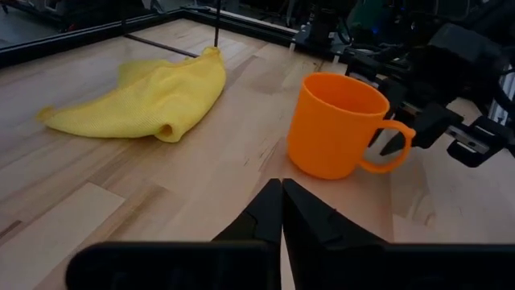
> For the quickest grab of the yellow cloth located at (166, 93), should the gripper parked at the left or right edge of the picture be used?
left
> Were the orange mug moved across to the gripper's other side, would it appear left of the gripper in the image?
yes
